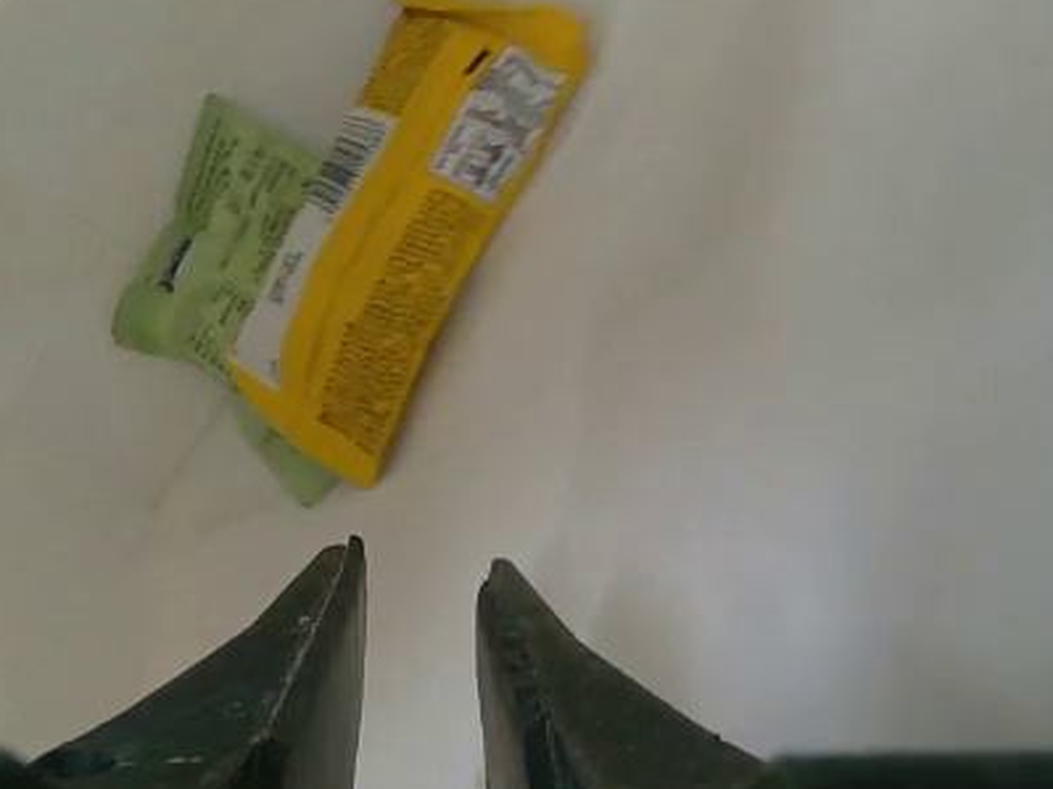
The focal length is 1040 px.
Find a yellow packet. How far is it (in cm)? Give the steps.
Location: (428, 167)
Edges: (289, 438), (505, 6)
Size in the image = √((505 − 289)² + (438 − 6)²) = 483 px
Real size ≈ 13.0 cm
Distance from the camera = focal length × real size ÷ size in the image = 1040 × 13.0 ÷ 483 = 28.0 cm
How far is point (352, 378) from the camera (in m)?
0.28
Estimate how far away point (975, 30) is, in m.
0.20
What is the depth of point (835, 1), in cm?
22.5
